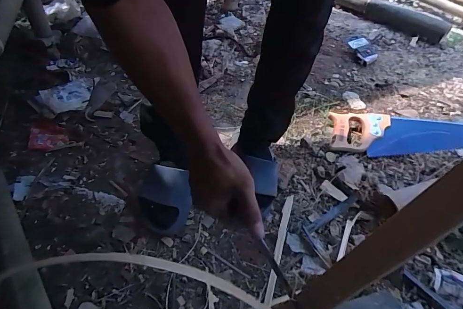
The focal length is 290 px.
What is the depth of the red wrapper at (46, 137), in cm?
86.6
